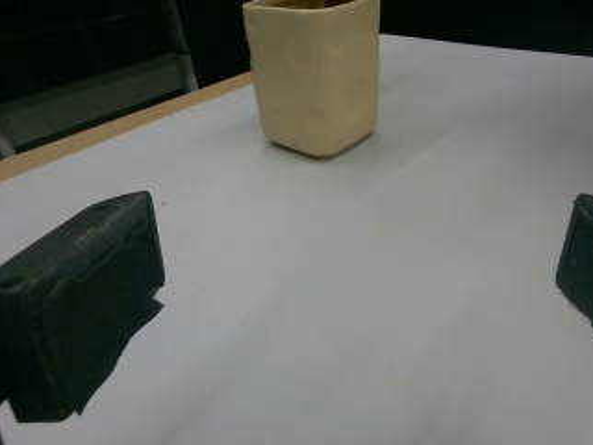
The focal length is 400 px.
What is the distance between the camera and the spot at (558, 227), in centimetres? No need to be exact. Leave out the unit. 23
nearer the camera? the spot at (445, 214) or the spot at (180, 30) spot at (445, 214)
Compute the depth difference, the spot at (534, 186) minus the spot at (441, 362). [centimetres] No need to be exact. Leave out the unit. 10
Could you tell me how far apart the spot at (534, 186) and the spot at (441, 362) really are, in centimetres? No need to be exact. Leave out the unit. 17
